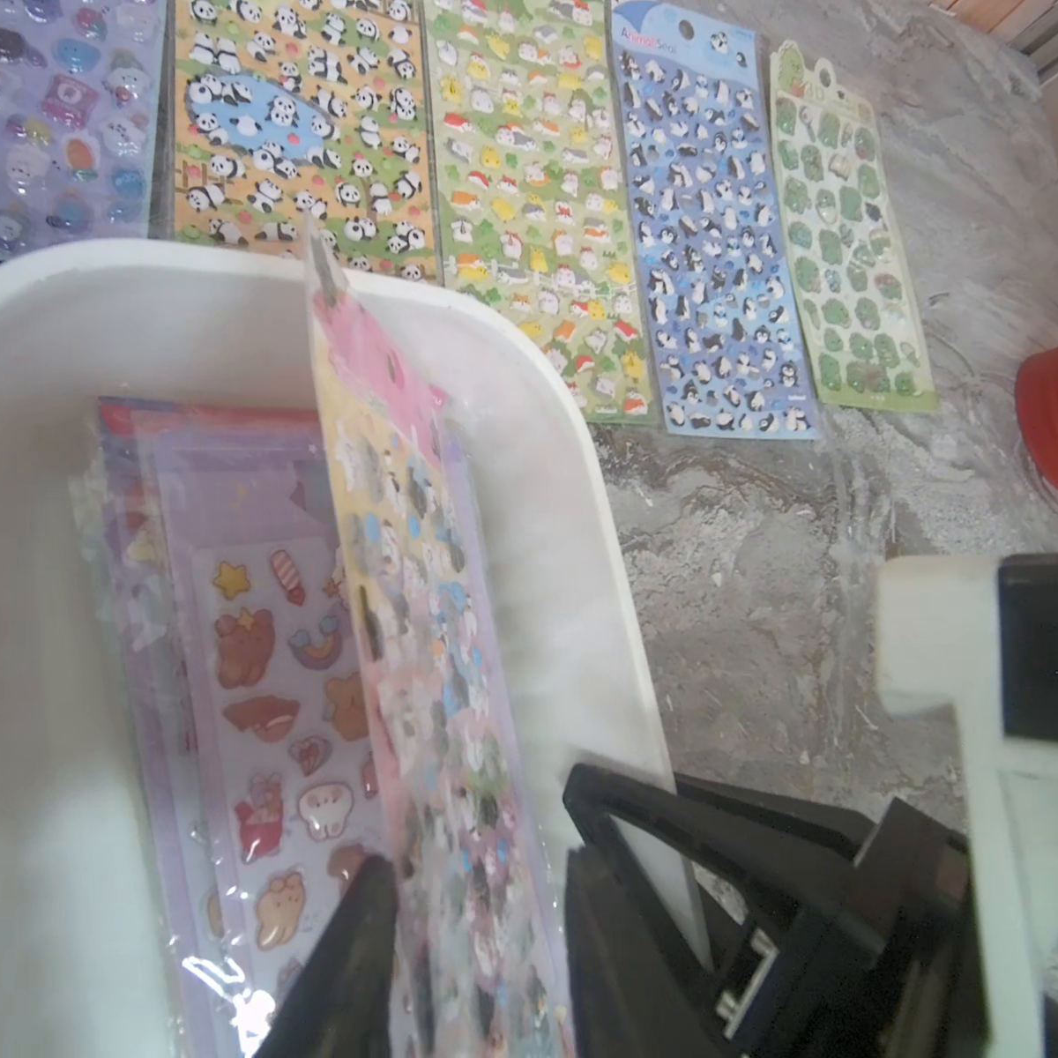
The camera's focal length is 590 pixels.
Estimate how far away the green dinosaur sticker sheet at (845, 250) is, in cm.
33.3
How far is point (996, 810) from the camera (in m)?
0.102
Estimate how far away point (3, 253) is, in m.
0.186
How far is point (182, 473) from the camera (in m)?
0.161
